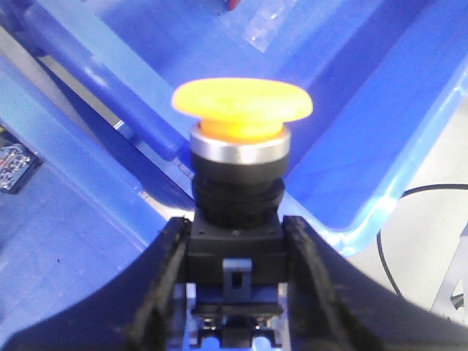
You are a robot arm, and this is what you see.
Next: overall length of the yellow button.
About 38 millimetres
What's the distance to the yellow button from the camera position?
About 92 millimetres
